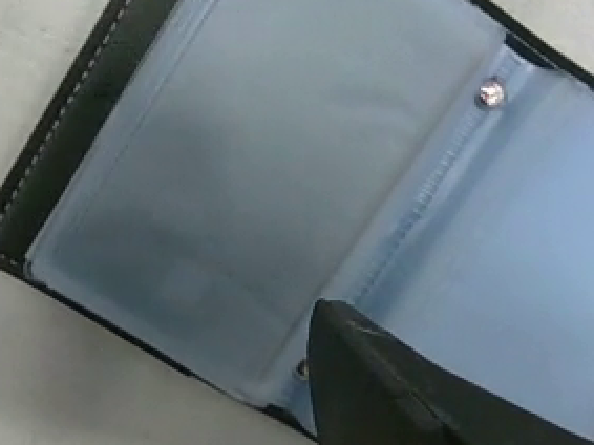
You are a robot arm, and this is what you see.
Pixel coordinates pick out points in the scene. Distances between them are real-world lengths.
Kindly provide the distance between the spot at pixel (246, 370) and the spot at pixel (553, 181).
It's about 79 mm.
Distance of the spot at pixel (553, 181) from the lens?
The depth is 192 mm.
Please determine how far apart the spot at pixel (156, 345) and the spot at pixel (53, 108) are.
It's about 56 mm.
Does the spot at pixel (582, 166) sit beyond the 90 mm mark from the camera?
Yep.
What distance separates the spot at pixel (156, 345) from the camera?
Close to 179 mm.
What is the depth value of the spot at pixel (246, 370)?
Close to 186 mm.
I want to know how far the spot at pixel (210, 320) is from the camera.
Close to 182 mm.
